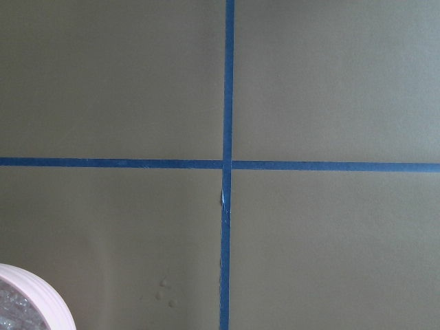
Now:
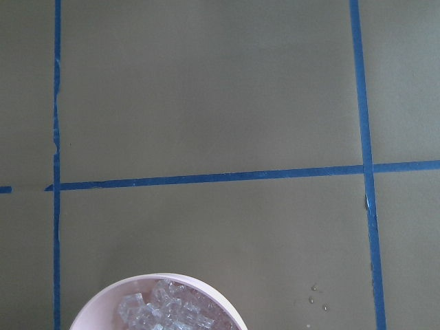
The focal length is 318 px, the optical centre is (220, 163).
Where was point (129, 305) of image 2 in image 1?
out of view
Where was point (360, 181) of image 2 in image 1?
[218, 176]
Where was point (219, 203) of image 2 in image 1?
[72, 191]
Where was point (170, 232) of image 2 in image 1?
[15, 218]
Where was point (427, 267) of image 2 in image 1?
[272, 266]
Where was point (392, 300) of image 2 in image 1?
[236, 297]
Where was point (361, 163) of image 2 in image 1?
[221, 158]
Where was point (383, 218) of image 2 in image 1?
[236, 215]
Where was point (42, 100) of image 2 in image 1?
out of view
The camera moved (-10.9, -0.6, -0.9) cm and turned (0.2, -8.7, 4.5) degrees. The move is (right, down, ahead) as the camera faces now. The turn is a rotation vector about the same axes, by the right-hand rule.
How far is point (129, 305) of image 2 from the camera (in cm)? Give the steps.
In image 1: out of view, so can't triangulate
Depth ≈ 36.3 cm
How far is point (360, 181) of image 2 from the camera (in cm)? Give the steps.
In image 1: (218, 176)
Lens distortion: small
With the camera's turn undone = (218, 176) rotated by (-0.2, 8.7, -4.5) degrees = (268, 175)
Shift in x = 268 - 360 = -92 px
Pixels from centre = 268 - 220 = 48 px
Depth = (focal length × move right - pixels from centre × move ahead) / shift = (318 × (-10.9) - 48 × (-0.9)) / (-92) = (-3466.2 - (-43.2)) / (-92) = -3423 / (-92) = 37.2 cm
